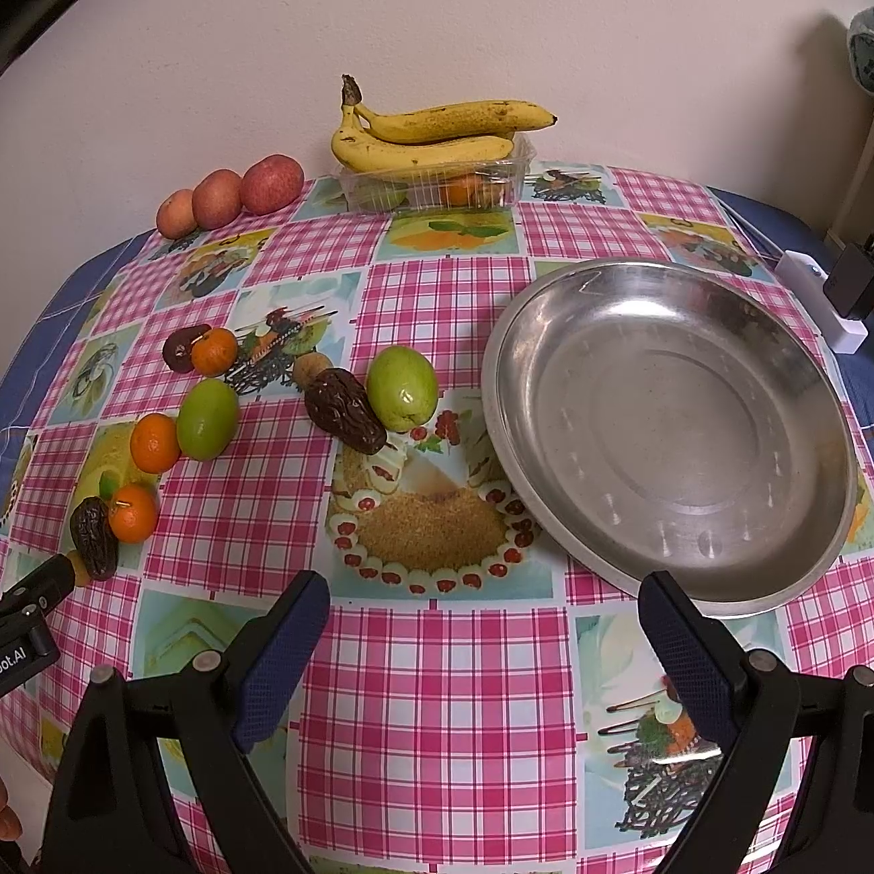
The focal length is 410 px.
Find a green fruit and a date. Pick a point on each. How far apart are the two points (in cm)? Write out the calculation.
Green fruit: pixel (401, 386), depth ≈ 19.8 cm
Date: pixel (344, 409), depth ≈ 20.3 cm
Offset in the image plane ≈ 3.3 cm
Depth offset = 20.3 - 19.8 = 0.5 cm
Distance = √(offset in the image plane² + depth offset²) = √(3.3² + 0.5²) = 3.3 cm
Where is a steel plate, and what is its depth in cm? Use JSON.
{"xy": [670, 430], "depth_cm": 22.2}
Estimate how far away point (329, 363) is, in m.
0.231
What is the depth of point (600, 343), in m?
0.247
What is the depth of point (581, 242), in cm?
29.7
